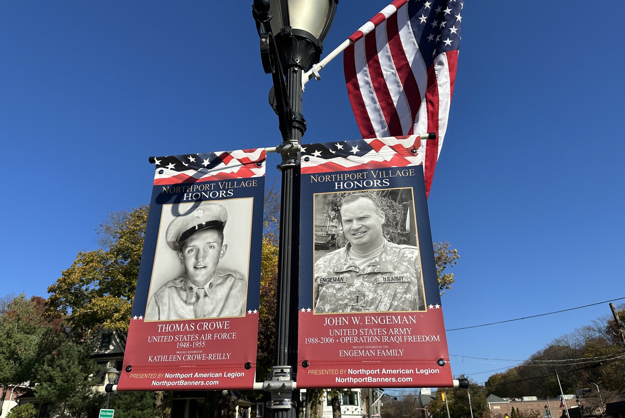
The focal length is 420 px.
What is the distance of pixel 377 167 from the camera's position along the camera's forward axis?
5.19 metres

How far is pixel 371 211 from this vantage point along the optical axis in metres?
4.98

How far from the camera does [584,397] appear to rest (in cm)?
4022

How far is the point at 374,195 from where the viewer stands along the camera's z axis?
5031mm

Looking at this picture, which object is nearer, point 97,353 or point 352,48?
point 352,48

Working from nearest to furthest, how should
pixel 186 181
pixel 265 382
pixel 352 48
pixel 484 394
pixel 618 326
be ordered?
pixel 265 382, pixel 186 181, pixel 352 48, pixel 618 326, pixel 484 394

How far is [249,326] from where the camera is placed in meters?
4.45

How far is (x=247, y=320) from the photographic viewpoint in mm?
4480

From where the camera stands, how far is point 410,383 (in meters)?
3.87

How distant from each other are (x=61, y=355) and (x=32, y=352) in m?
4.16

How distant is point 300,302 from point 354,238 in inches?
38.6

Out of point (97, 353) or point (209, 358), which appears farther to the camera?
point (97, 353)

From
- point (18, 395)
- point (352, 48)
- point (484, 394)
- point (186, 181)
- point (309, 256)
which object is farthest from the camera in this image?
point (484, 394)

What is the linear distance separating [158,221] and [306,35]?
10.5ft

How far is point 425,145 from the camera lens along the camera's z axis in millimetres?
6848

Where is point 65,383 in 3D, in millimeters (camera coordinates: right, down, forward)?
(-12711, 8989, 21562)

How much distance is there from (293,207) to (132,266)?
831 inches

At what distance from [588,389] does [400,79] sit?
55.6 meters

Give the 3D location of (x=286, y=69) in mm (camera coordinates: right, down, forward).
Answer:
(-349, -1864, 5613)

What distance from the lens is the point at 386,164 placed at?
5.18m

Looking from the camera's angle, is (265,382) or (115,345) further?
(115,345)

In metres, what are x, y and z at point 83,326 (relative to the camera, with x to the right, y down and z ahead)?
(-13.62, 7.00, 24.94)

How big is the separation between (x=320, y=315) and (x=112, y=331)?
105 feet
